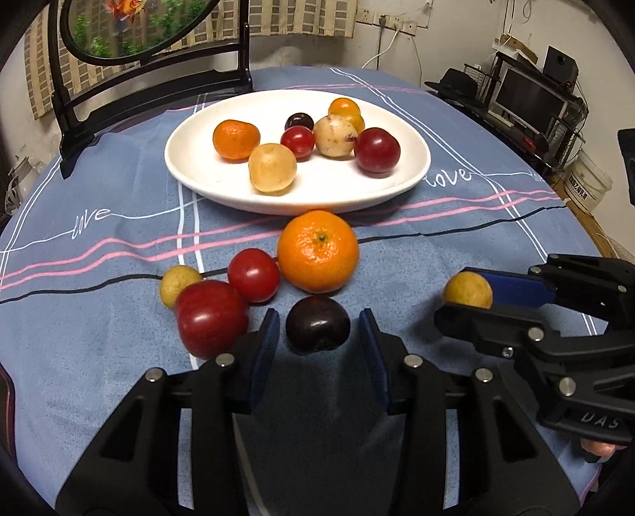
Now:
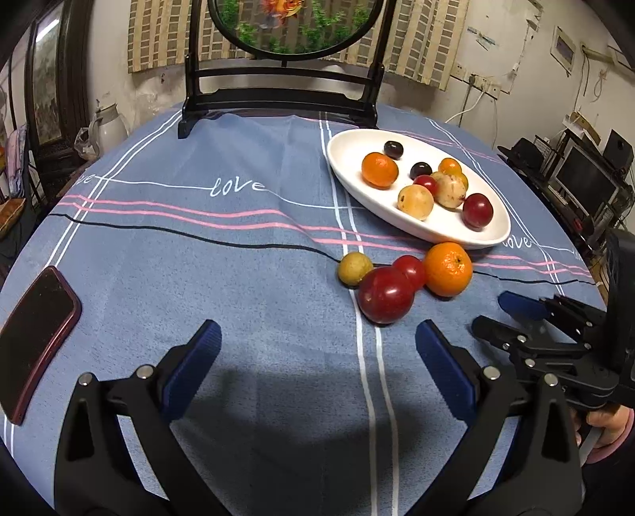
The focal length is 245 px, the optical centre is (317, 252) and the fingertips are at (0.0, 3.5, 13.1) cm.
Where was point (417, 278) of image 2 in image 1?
[256, 281]
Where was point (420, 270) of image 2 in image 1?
[265, 267]
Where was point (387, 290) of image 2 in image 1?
[195, 316]
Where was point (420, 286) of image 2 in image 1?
[265, 290]
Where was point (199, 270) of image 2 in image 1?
[63, 326]
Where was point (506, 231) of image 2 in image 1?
[423, 166]
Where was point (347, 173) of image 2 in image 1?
[201, 157]
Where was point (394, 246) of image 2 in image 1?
[244, 236]
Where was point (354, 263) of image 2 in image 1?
[166, 284]
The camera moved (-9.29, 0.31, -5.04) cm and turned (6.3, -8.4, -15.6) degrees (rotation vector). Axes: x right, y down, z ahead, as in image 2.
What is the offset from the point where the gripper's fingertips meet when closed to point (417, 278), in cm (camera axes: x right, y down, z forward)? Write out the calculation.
Match in image 1: (256, 281)
Lens distortion: small
With the camera's turn undone = (256, 281) rotated by (-6.3, 8.4, 15.6) degrees = (283, 295)
Disparity in x = 283 - 417 = -134 px
Pixels from centre = 283 - 317 = -34 px
Depth = (focal length * move right - pixels from centre * move ahead) / disparity = (245 * (-9.29) - (-34) * (-5.04)) / (-134) = (-2276.05 - 171.36) / (-134) = -2447.41 / (-134) = 18.3 cm
Right of the camera ~ 8.0 cm
Down from the camera ~ 2.0 cm
From the fingertips = (right, down, depth) - fingertips = (8.0, 2.0, 18.3) - (0.0, 3.5, 13.1) = (8.0, -1.5, 5.2) cm
Between the fingers? no
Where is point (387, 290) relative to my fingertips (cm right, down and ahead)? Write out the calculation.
Match in image 1: (195, 316)
Lens distortion: too large to triangulate
Depth by eye ~ 14.8 cm
Right of the camera ~ 4.4 cm
Down from the camera ~ 2.4 cm
From the fingertips = (right, down, depth) - fingertips = (4.4, 2.4, 14.8) - (0.0, 3.5, 13.1) = (4.4, -1.1, 1.7) cm
Between the fingers? no
